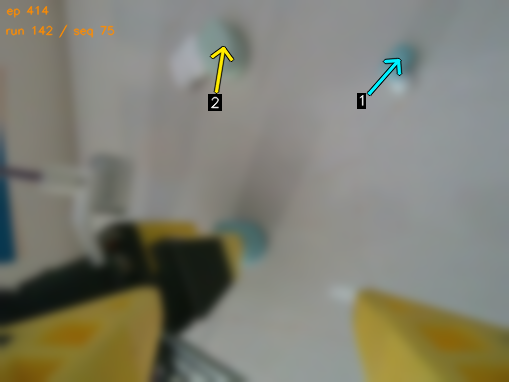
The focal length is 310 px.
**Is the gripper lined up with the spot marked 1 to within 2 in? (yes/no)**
no

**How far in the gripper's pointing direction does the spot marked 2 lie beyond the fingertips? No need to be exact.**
9 in

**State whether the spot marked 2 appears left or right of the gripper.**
left

